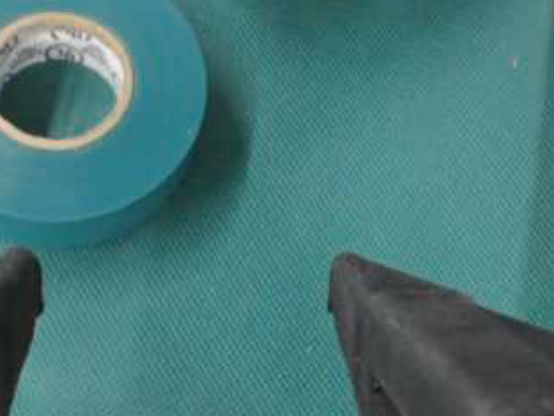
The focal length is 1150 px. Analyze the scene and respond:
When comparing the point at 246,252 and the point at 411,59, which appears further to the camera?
the point at 411,59

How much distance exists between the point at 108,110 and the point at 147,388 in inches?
2.82

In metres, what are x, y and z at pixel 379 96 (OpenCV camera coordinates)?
(0.026, -0.029, 0.301)

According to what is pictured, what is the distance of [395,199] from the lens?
29.0cm

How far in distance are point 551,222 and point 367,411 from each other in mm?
168

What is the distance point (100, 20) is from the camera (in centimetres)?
27.7

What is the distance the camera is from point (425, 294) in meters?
0.13

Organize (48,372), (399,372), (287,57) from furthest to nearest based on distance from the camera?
(287,57)
(48,372)
(399,372)

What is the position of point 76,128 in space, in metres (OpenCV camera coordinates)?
(-0.050, -0.020, 0.285)

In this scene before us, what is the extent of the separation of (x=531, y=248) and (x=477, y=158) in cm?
2.7

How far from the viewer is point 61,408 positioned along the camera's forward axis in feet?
0.85

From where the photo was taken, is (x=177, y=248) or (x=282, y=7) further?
(x=282, y=7)

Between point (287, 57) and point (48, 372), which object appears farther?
point (287, 57)

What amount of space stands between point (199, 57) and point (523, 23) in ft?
0.31

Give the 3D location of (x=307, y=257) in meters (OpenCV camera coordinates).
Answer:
(0.007, 0.012, 0.281)

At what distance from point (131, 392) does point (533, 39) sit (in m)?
0.14

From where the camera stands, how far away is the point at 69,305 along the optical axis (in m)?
0.27

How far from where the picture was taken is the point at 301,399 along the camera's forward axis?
267 mm

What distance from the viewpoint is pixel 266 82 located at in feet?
0.98

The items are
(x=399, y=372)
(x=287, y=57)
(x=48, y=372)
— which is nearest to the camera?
(x=399, y=372)

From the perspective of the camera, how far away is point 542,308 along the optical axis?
284 millimetres

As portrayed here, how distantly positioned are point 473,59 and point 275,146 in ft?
0.20

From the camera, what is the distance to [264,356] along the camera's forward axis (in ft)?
0.89
